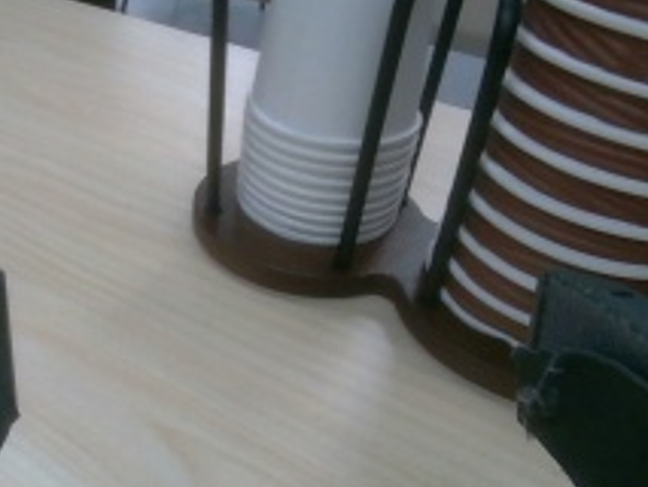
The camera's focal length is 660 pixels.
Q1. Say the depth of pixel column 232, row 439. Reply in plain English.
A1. Looking through the camera, pixel column 232, row 439 is about 210 mm away.

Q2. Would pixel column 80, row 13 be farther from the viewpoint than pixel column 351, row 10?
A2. Yes.

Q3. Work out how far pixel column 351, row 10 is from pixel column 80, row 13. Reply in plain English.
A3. From pixel column 351, row 10 to pixel column 80, row 13 it is 393 mm.

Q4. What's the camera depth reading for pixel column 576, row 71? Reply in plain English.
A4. From the lens, pixel column 576, row 71 is about 202 mm away.

